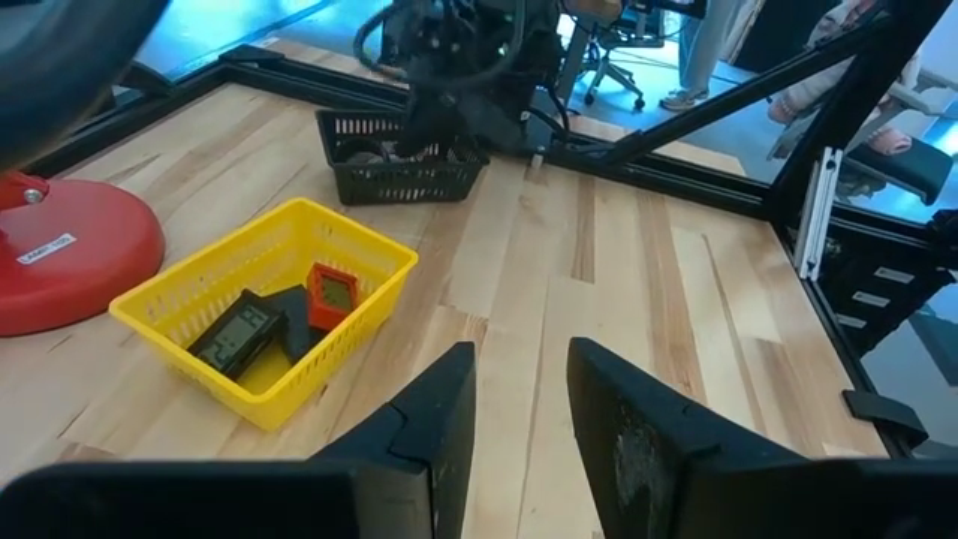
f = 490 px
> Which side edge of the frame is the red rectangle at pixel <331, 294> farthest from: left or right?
right
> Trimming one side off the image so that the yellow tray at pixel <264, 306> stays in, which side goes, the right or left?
right
